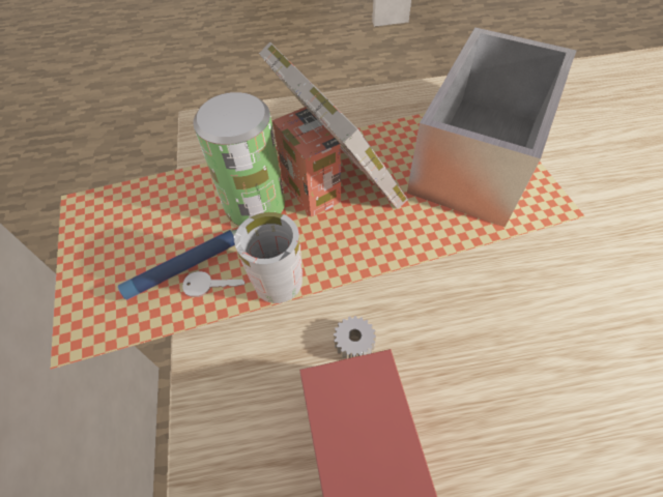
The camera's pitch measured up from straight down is 34 degrees.
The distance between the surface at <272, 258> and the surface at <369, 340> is 4 inches.
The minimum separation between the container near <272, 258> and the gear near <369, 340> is 2 inches.
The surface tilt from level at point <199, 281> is 0 degrees.
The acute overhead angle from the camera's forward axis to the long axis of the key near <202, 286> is 79 degrees.
